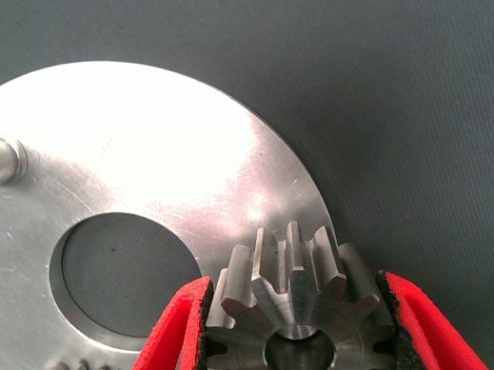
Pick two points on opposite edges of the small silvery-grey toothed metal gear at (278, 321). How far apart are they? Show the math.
Real size ≈ 3.9 cm
Endpoints: (206, 323), (390, 318)
Apparent size = √((390 - 206)² + (323 - 318)²) = 184 px
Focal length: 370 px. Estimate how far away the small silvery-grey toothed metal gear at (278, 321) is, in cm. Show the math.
Depth = focal length × real size / apparent size = 370 × 3.9 / 184 = 7.8 cm
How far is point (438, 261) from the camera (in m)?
0.121
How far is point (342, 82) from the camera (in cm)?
10.5
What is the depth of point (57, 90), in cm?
10.1
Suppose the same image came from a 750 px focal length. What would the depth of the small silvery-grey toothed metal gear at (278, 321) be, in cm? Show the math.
Depth = focal length × real size / apparent size = 750 × 3.9 / 184 = 15.9 cm
